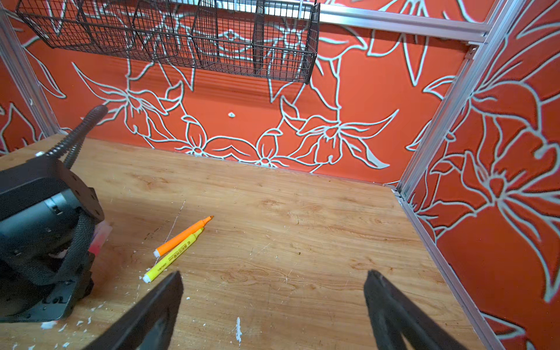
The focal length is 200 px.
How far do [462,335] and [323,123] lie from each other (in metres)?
0.482

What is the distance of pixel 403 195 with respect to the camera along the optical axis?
0.635 m

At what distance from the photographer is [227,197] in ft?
1.636

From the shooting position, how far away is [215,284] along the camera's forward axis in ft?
1.078

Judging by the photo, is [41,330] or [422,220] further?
[422,220]

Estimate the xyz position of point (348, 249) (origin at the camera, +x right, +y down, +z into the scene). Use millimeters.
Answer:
(159, 158, 413)

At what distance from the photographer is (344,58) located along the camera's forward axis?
488mm

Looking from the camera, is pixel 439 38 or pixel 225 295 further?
pixel 439 38

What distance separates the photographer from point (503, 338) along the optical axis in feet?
1.123

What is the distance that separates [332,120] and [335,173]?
0.557 ft

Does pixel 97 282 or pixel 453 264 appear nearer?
pixel 97 282

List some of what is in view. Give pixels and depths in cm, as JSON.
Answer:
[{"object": "orange pen", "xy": [181, 236], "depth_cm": 38.3}]

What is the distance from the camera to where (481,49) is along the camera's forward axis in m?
0.431

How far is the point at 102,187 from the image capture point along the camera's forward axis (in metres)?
0.480

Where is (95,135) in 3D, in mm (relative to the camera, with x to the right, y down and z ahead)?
(-618, -111, 679)

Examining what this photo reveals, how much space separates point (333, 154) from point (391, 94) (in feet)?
0.702

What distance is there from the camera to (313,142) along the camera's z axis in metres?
0.610

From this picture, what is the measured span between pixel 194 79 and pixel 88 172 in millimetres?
364
